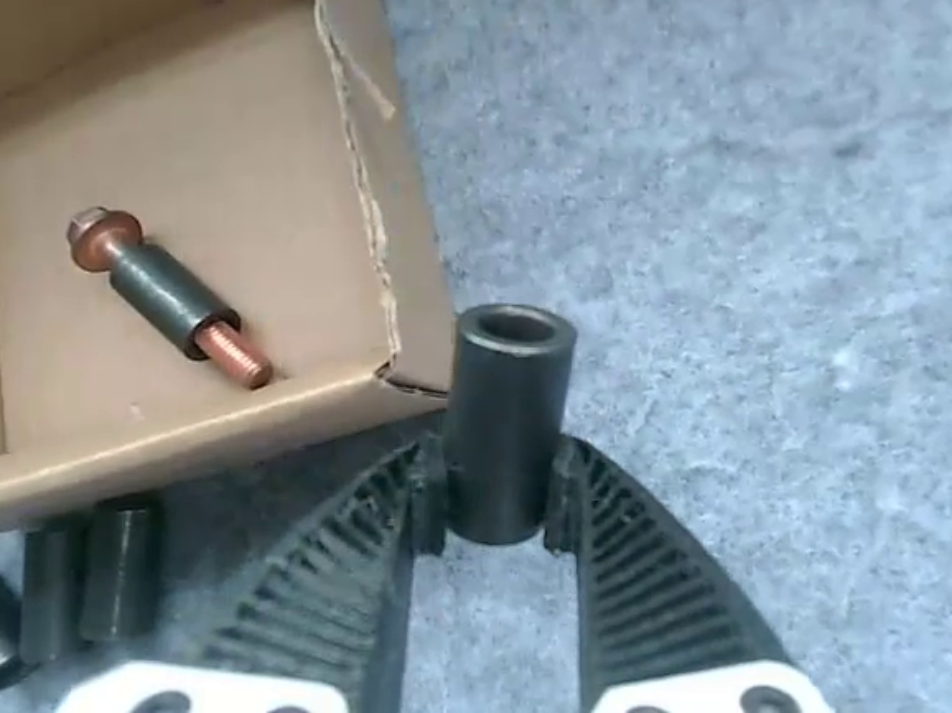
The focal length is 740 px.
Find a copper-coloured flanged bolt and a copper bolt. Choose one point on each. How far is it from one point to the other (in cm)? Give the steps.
Copper-coloured flanged bolt: at (154, 284), depth ≈ 20.5 cm
Copper bolt: at (102, 234), depth ≈ 21.3 cm
Gap across the image ≈ 2.4 cm
Depth gap = 21.3 − 20.5 = 0.8 cm
Distance = √(gap across the image² + depth gap²) = √(2.4² + 0.8²) = 2.5 cm
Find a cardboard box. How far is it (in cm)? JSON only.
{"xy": [195, 79], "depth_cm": 23.6}
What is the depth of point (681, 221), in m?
0.191
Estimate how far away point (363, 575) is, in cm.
9.1
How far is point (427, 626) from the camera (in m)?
0.189
